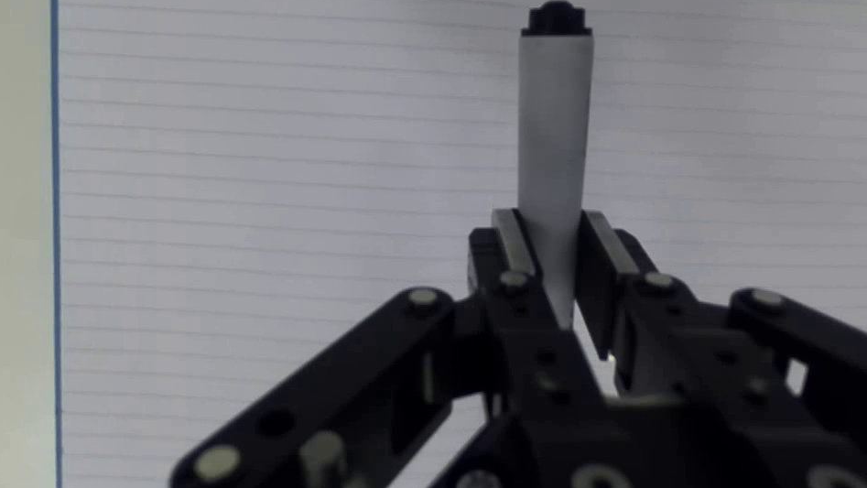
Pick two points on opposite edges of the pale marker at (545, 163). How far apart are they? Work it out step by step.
Actual size ≈ 1.6 cm
Endpoints: (517, 163), (585, 164)
Size in pixels = √((585 − 517)² + (164 − 163)²) = 68 px
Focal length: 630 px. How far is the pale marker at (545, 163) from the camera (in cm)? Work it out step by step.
Distance from the camera = focal length × actual size / size in pixels = 630 × 1.6 / 68 = 14.8 cm
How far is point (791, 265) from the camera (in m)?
0.24
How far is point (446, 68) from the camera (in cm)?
22.0
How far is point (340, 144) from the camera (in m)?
0.22
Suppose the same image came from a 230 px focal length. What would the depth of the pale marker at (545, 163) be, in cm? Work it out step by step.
Distance from the camera = focal length × actual size / size in pixels = 230 × 1.6 / 68 = 5.4 cm
